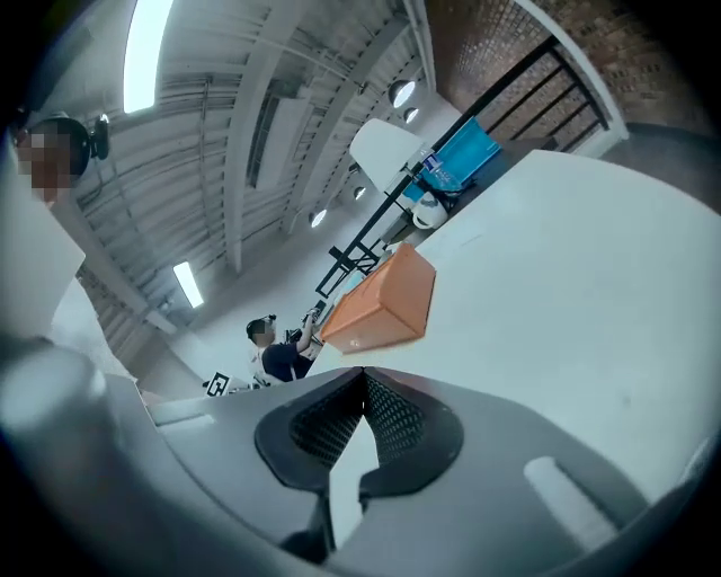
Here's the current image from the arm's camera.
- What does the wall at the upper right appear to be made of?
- It appears to be made of brick.
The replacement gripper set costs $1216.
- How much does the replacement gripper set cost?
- $1216
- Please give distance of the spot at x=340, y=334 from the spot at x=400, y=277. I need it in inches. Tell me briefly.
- 5.9 inches
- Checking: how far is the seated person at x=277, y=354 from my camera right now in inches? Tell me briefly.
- Somewhere near 46.8 inches.
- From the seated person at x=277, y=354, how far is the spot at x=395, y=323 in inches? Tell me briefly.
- About 51.0 inches apart.
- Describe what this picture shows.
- A fisheye view past a dark gripper shows an orange bin on a white table in a large room with a high ceiling, with people in the background.
